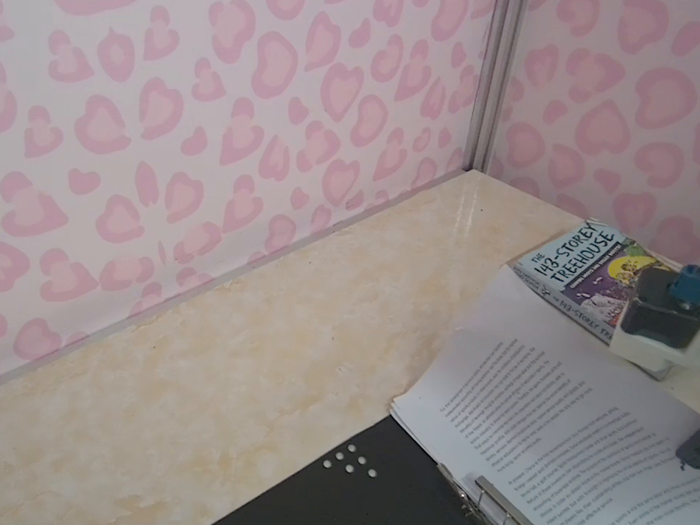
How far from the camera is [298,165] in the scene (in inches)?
28.34

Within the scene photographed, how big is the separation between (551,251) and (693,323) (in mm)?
407

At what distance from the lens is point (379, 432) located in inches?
19.87

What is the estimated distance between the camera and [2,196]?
0.459 metres

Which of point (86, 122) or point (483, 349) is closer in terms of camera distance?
point (86, 122)

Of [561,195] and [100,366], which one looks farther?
[561,195]

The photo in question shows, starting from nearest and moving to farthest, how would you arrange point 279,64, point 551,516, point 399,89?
point 551,516, point 279,64, point 399,89

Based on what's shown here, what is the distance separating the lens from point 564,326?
64.4 cm

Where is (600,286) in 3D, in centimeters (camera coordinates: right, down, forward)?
(28.3, 3.0, 66.6)

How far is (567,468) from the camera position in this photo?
0.496 m

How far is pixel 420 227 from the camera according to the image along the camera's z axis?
795 mm

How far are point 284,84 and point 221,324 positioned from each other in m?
0.304

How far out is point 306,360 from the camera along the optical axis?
57.1 centimetres

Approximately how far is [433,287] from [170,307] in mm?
352

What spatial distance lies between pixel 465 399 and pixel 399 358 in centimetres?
8.0

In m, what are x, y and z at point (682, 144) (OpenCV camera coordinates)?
(0.412, -0.138, 0.767)

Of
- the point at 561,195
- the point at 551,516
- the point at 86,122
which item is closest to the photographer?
the point at 551,516

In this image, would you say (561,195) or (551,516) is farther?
(561,195)

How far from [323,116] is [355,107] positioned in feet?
0.186

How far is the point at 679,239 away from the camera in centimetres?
80.4

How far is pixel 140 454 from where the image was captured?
0.456 meters

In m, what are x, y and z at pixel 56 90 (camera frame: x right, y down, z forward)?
(-0.302, -0.168, 0.459)

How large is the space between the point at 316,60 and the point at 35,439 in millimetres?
556
